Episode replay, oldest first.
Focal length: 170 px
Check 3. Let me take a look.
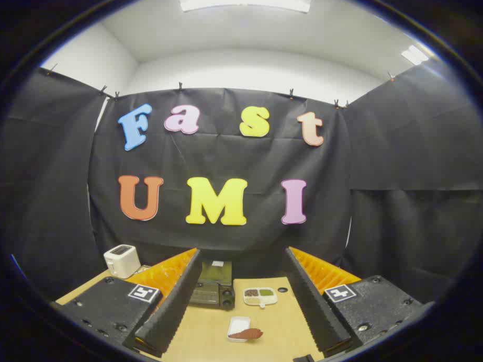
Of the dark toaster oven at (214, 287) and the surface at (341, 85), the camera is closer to the dark toaster oven at (214, 287).
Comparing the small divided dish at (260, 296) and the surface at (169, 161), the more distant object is the surface at (169, 161).
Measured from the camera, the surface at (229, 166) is 999mm away.
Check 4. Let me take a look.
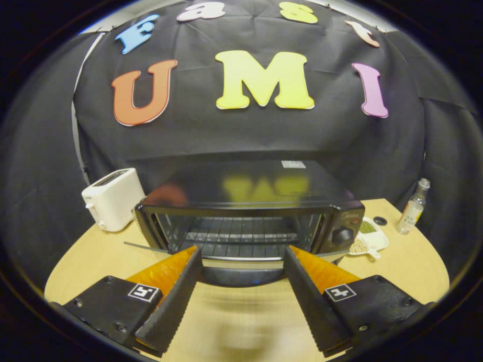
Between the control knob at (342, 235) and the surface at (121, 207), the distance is 553mm.
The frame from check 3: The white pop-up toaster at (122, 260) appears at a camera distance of 593mm.
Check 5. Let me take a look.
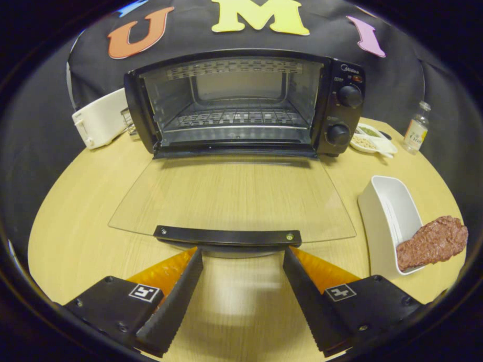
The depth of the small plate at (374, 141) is 302mm.
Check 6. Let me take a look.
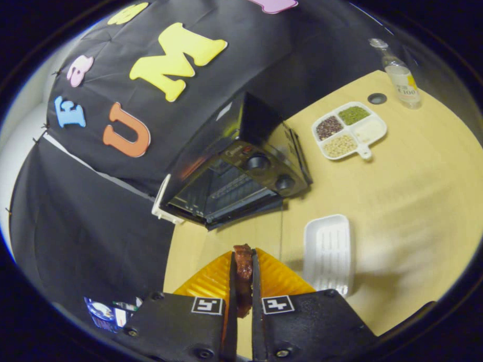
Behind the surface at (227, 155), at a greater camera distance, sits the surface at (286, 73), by 218mm.
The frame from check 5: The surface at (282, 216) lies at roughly 187mm from the camera.
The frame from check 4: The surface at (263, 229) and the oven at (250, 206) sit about 197mm from each other.
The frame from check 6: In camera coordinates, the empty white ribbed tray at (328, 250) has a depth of 219mm.
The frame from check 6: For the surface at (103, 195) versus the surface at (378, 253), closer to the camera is the surface at (378, 253).
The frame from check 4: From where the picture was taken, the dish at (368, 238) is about 320mm away.
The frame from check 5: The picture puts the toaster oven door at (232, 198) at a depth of 214mm.
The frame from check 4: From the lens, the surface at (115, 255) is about 307mm away.
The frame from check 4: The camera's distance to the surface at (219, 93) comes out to 535mm.
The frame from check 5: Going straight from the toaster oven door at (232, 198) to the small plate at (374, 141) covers 371mm.
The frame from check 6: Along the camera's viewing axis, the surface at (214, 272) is 98mm out.
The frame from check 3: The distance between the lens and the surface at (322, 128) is 1033mm.
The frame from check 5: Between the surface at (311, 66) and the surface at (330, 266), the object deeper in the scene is the surface at (311, 66).
